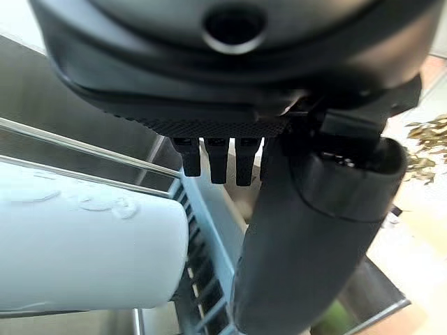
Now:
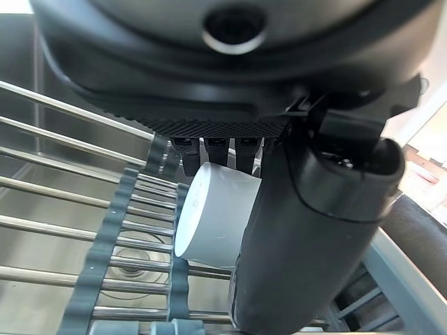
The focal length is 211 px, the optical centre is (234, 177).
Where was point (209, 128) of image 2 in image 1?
on the gripper
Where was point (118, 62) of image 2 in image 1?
on the gripper
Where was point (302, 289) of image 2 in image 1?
on the gripper
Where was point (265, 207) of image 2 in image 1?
on the gripper
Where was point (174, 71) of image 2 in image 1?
on the gripper
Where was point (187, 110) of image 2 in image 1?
on the gripper
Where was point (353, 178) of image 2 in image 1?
on the gripper
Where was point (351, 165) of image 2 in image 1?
on the gripper
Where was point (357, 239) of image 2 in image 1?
on the gripper
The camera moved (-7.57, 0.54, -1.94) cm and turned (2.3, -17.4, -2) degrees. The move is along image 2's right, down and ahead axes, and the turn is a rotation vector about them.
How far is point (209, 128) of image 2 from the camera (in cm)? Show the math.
Match in image 1: it moves with the camera, so can't triangulate
Depth ≈ 9.3 cm
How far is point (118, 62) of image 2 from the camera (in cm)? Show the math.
Match in image 1: it moves with the camera, so can't triangulate
Depth ≈ 4.5 cm
